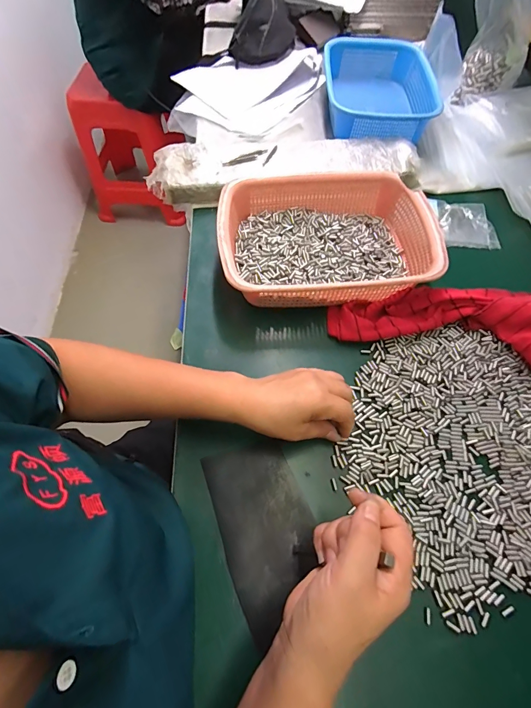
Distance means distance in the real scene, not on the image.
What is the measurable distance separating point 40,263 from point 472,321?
1.29 meters

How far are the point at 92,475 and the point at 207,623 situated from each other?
7.56 inches

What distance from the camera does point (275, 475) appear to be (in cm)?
39.6

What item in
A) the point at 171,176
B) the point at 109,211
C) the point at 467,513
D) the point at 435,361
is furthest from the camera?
the point at 109,211

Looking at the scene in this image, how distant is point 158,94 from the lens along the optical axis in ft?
3.40

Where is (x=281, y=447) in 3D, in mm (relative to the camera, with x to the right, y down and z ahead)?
(19, 110, 413)

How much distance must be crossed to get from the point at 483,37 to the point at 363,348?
786mm

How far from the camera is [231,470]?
399 mm

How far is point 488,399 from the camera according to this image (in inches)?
17.39

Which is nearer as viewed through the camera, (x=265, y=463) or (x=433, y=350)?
(x=265, y=463)

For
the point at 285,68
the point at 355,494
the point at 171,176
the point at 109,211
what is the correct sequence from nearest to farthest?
the point at 355,494, the point at 171,176, the point at 285,68, the point at 109,211

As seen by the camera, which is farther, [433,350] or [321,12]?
[321,12]

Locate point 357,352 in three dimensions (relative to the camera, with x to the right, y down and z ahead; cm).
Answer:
(12.3, -0.2, 47.2)

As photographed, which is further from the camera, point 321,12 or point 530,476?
point 321,12

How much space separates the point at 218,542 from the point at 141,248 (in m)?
1.41

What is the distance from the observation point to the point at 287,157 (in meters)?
0.61

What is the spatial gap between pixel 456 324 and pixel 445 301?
0.130 ft

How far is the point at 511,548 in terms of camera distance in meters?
0.36

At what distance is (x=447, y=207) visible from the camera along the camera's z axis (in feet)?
1.98

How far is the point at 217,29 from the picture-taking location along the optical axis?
35.66 inches

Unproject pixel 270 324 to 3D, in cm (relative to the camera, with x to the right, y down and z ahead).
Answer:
(0.7, -4.2, 51.2)

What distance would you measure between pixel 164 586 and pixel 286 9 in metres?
1.23

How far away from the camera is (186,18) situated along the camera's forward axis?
3.258 feet
